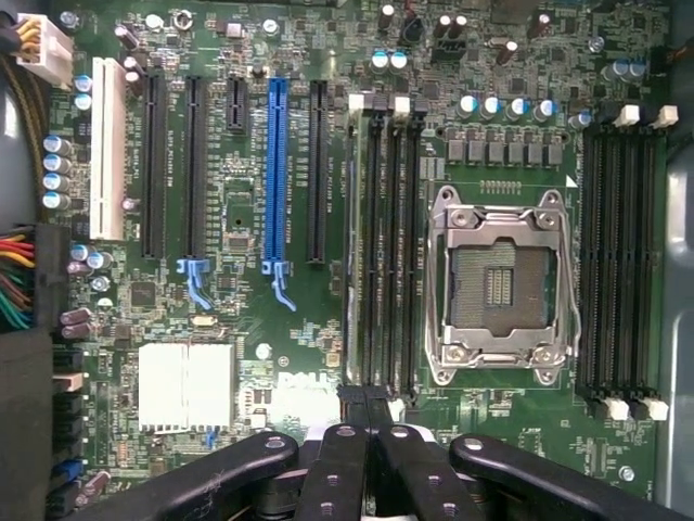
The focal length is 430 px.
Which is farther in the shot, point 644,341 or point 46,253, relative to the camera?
point 644,341

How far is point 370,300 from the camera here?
0.720 ft

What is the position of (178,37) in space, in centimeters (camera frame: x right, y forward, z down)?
(-8.6, 21.6, -11.6)

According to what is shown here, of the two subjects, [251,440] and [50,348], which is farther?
[50,348]

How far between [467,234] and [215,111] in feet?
0.47

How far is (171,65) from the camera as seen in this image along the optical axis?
0.21 meters

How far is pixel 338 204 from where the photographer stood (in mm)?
220

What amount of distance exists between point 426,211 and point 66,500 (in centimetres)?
23.1

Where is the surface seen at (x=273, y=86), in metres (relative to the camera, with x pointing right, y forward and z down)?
(-0.035, 0.208, -0.088)

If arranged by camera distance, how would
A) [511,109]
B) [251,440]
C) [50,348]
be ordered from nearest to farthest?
[251,440] < [50,348] < [511,109]

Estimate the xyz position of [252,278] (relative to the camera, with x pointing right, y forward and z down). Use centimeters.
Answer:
(-4.8, 21.9, 0.7)

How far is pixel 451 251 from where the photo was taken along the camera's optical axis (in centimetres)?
22.0

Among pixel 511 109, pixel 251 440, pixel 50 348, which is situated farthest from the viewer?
pixel 511 109

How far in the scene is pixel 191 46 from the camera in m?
0.22

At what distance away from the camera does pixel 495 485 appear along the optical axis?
0.312ft

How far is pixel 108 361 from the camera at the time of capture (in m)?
0.22

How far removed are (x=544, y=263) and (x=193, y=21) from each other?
22.0 cm

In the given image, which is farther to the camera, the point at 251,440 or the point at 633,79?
the point at 633,79

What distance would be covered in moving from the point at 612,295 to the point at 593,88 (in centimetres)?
11.1

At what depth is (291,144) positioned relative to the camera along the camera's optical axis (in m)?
0.22

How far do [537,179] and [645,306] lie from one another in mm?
89

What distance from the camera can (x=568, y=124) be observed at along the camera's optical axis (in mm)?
225

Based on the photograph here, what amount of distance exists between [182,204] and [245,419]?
0.11 metres
